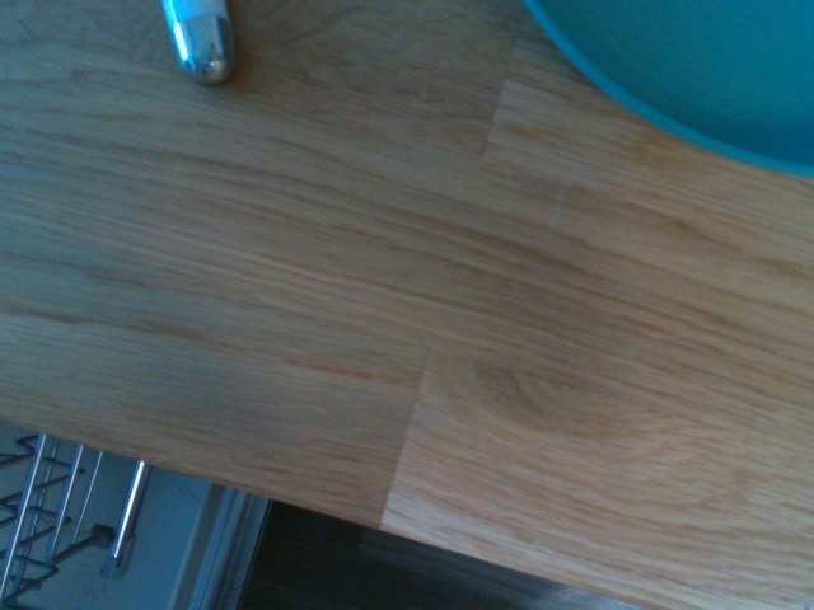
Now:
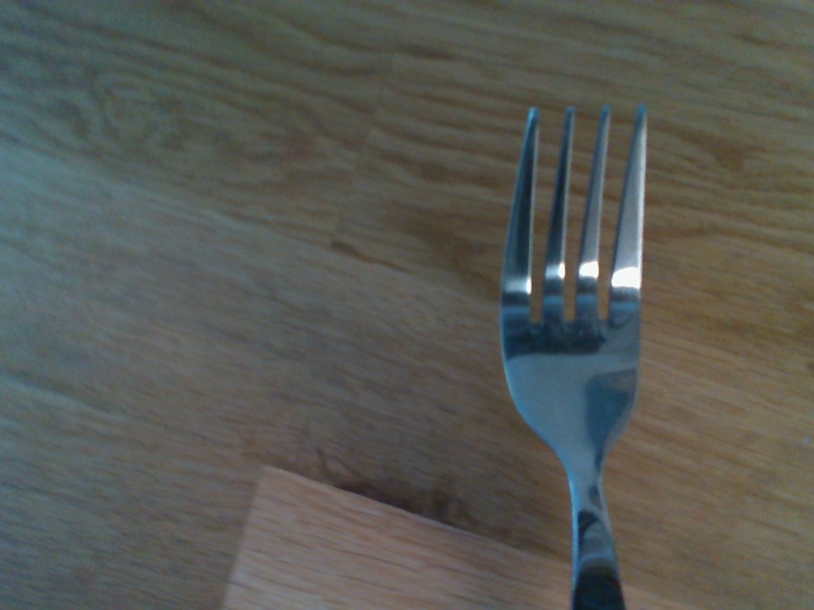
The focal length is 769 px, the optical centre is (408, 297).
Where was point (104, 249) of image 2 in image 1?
out of view
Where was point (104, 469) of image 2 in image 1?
out of view
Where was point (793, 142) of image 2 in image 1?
out of view
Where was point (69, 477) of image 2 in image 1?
out of view
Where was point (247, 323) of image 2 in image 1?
out of view
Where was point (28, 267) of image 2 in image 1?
out of view
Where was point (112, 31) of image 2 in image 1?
out of view
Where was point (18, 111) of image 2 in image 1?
out of view
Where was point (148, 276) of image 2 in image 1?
out of view
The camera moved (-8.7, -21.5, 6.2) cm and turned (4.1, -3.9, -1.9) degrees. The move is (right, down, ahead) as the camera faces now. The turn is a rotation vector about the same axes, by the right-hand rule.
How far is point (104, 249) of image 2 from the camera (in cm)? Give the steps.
Match in image 1: out of view, so can't triangulate
Depth by eye ≈ 17.6 cm
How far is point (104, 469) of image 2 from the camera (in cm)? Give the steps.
Match in image 1: out of view, so can't triangulate
Depth by eye ≈ 17.2 cm
